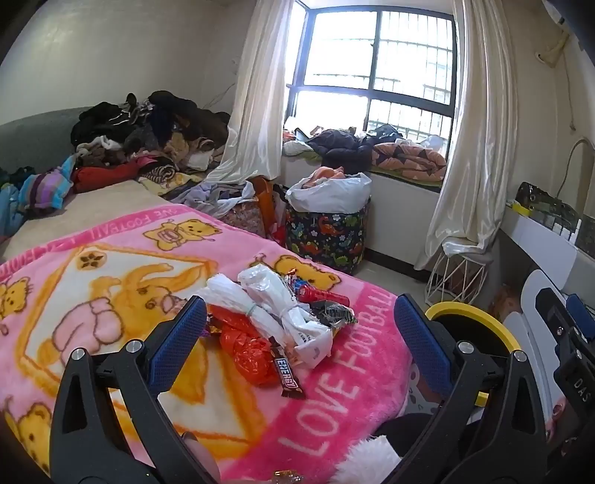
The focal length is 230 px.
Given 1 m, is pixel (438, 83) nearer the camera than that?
no
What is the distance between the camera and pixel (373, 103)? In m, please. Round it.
2.0 m
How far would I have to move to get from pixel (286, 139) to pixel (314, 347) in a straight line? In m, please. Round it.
1.9 m
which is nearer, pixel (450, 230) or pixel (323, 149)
pixel (450, 230)
